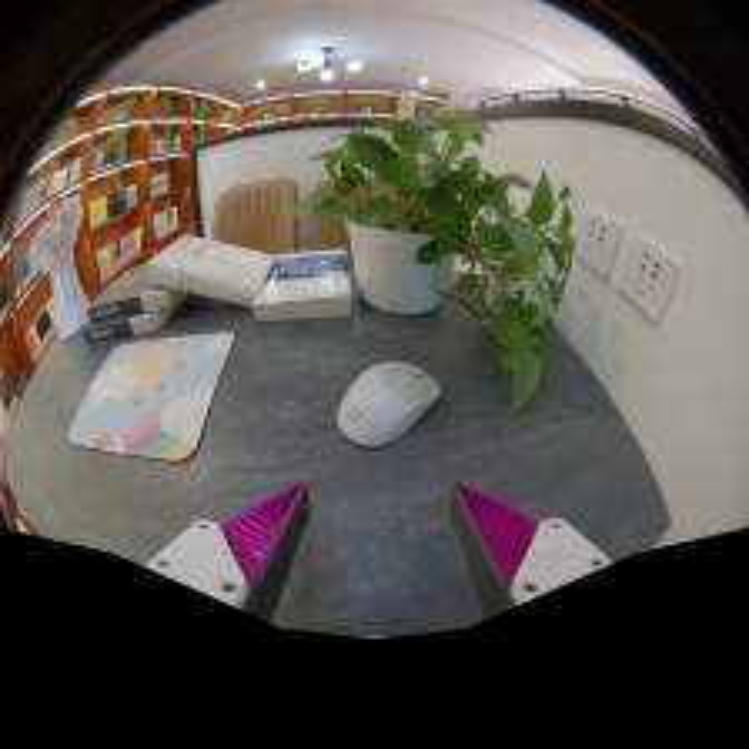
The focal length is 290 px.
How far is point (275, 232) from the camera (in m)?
1.122
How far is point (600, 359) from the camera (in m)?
0.335
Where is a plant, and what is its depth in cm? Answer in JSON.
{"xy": [523, 299], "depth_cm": 31.3}
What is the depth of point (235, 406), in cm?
27.8
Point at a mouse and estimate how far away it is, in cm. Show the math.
Pixel: (386, 399)
Edge pixels: (347, 438), (416, 369)
Size in the image = √((416 - 347)² + (438 - 369)²) = 98 px
Physical size ≈ 9.2 cm
Distance from the camera = focal length × physical size / size in the image = 290 × 9.2 / 98 = 27.2 cm
